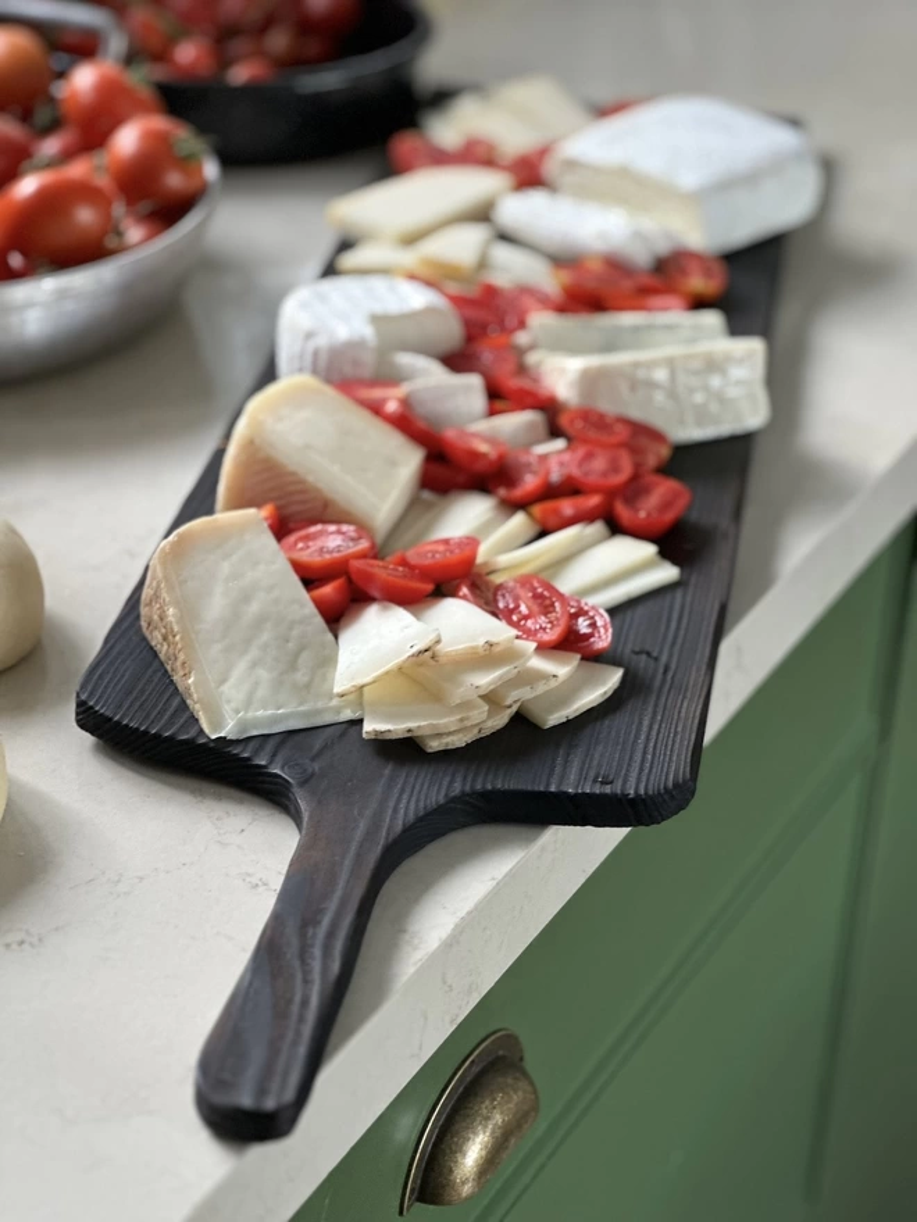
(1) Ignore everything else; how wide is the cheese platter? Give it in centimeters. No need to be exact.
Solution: 21 centimeters.
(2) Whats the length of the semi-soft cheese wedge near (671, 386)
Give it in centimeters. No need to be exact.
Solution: 11 centimeters.
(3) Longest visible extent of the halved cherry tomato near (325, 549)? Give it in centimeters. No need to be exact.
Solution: 3 centimeters.
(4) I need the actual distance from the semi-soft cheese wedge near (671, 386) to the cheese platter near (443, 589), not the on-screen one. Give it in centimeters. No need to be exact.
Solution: 18 centimeters.
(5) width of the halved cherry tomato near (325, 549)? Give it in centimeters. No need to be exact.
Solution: 2 centimeters.
